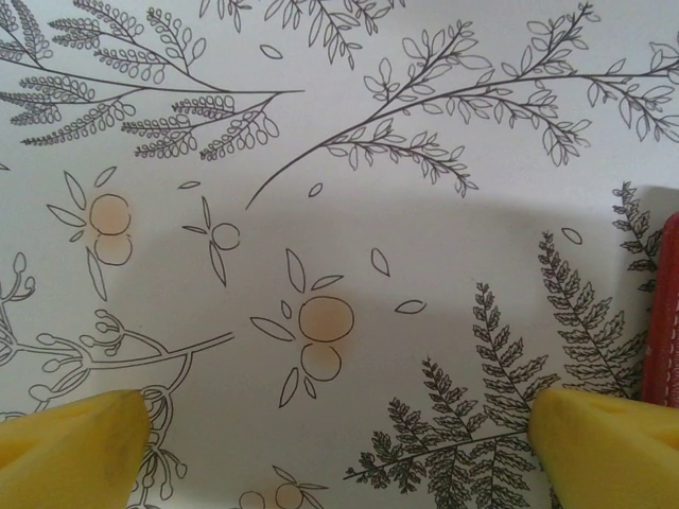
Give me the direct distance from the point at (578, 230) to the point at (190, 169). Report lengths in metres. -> about 0.090 m
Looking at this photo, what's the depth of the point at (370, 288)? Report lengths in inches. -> about 3.7 in
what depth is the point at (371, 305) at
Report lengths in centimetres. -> about 9.5 cm
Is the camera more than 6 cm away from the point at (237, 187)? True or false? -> true
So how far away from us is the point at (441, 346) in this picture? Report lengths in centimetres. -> about 9.4 cm
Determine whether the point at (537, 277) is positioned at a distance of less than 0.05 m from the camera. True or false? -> false
